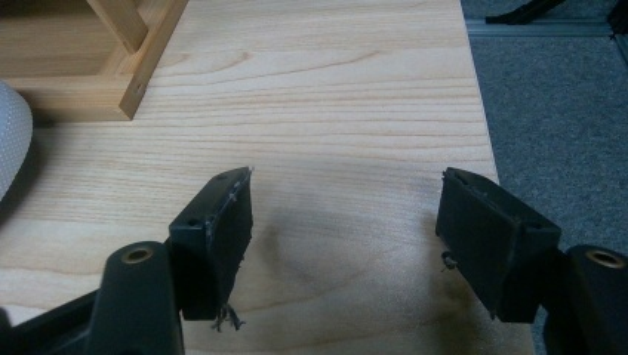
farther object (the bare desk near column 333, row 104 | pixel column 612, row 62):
Pixel column 612, row 62.
